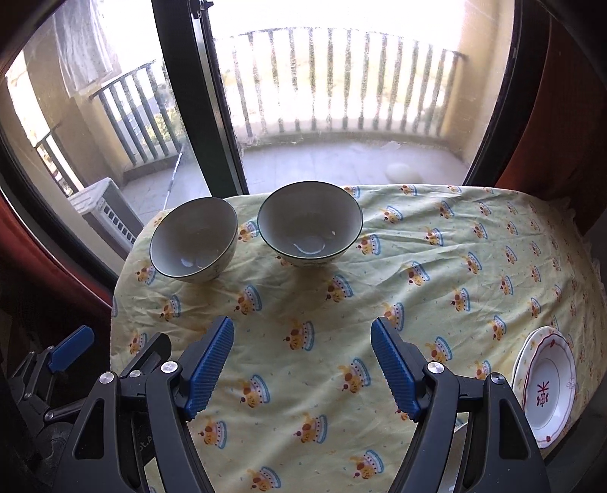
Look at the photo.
> Determine the physical width of the large bowl at pixel (308, 221). No need to be exact.
about 0.12m
> the depth at the large bowl at pixel (308, 221)? No need to be exact.
about 0.32m
